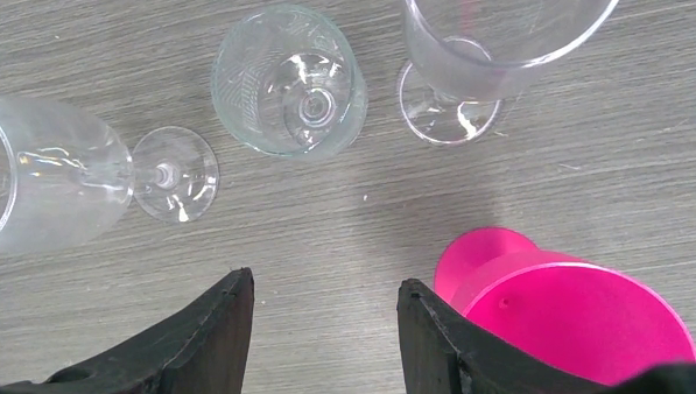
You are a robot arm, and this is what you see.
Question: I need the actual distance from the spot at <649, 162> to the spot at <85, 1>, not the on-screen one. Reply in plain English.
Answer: roughly 0.394 m

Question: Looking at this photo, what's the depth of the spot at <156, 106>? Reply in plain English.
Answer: That's 0.356 m.

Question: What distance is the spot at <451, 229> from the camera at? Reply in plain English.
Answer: I'd estimate 0.334 m.

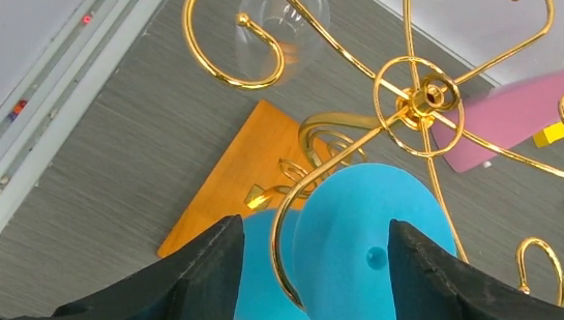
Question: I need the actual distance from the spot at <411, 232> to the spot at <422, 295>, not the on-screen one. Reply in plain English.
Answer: roughly 0.028 m

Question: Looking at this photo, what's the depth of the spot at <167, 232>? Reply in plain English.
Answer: That's 0.483 m.

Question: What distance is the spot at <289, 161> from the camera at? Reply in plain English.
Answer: I'd estimate 0.524 m.

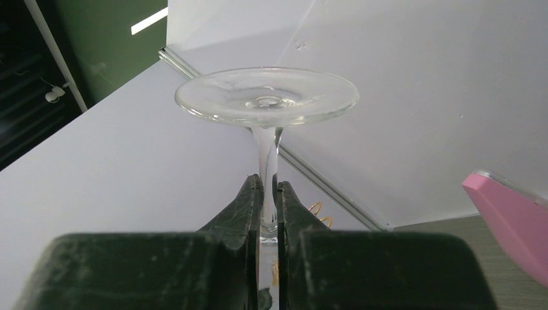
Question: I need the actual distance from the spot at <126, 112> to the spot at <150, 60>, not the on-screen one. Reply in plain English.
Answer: roughly 0.968 m

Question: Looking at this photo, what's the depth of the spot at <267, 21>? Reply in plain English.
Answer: That's 0.622 m.

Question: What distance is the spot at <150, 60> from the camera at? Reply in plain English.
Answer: I'd estimate 1.622 m.

